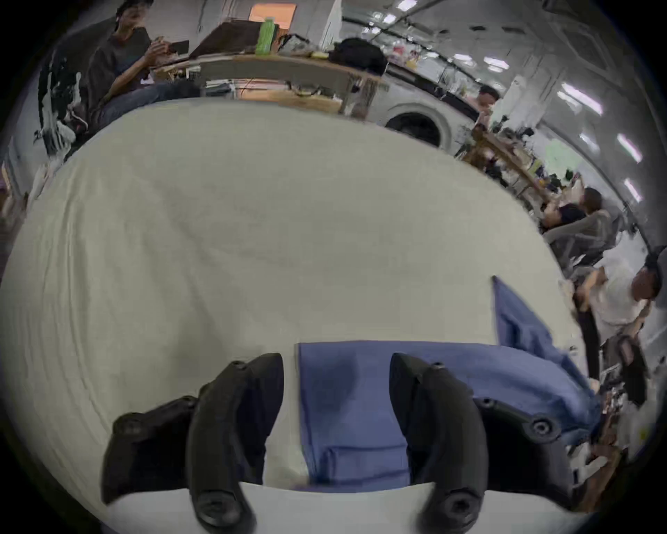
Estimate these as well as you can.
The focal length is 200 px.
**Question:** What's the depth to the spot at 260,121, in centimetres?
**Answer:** 35.1 cm

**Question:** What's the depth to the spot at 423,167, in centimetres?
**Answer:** 42.6 cm

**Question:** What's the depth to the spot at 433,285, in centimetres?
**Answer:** 21.1 cm

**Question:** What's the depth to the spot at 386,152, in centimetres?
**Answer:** 41.1 cm

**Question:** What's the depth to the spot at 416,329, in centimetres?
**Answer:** 17.5 cm

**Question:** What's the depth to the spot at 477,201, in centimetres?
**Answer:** 42.9 cm

